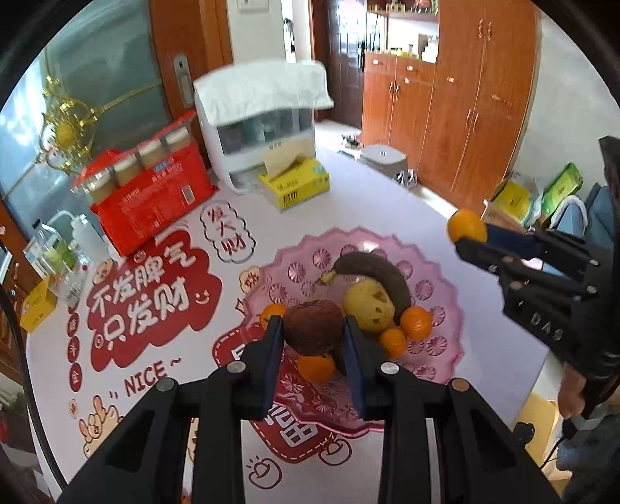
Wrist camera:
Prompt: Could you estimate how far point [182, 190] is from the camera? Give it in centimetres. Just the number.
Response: 47.2

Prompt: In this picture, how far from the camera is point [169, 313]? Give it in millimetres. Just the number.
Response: 350

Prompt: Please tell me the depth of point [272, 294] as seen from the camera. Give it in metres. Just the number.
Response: 0.311

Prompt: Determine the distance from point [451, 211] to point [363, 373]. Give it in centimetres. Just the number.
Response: 188.6

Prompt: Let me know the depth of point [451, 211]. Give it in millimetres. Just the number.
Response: 1565

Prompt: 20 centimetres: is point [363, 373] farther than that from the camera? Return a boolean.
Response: false

